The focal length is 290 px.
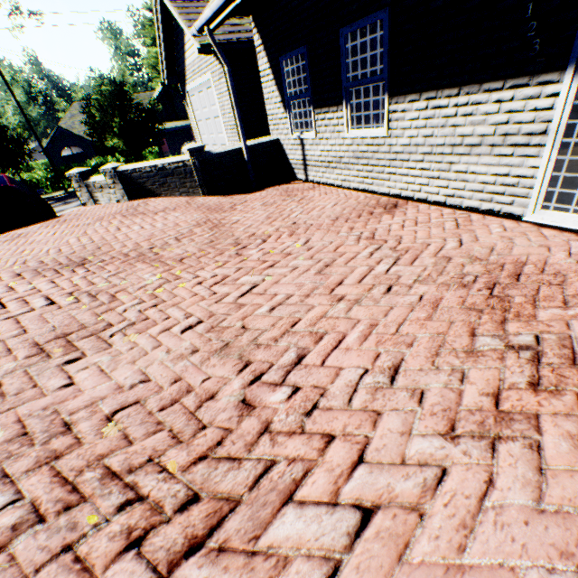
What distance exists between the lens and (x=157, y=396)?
2121 millimetres

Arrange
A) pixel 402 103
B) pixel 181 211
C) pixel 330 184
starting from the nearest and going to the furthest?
1. pixel 402 103
2. pixel 181 211
3. pixel 330 184

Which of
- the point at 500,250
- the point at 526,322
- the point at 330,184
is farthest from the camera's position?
the point at 330,184

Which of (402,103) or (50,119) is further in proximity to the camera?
(50,119)

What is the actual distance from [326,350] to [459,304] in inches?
50.4

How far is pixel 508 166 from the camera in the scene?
3.57m

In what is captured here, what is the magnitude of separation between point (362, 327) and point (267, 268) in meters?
1.56

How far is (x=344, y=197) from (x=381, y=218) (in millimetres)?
1458

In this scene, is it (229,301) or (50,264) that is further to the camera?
(50,264)

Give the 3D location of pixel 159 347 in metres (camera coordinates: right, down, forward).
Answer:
(-1.16, 0.52, 2.58)

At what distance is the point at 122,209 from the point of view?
6.90 meters

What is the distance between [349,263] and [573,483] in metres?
2.49

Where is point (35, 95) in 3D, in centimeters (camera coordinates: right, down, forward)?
(-6640, -5078, 7575)

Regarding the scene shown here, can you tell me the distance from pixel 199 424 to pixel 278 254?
2.48m

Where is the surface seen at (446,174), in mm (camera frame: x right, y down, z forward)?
(2322, -1683, 4258)

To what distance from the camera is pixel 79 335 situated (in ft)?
9.33

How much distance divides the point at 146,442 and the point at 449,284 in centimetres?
285

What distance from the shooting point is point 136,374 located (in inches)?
91.5

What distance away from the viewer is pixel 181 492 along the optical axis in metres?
1.56

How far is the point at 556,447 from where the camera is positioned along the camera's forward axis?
150 centimetres

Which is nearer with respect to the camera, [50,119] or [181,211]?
[181,211]

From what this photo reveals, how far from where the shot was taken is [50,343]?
2789 mm

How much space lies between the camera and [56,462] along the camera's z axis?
178 centimetres
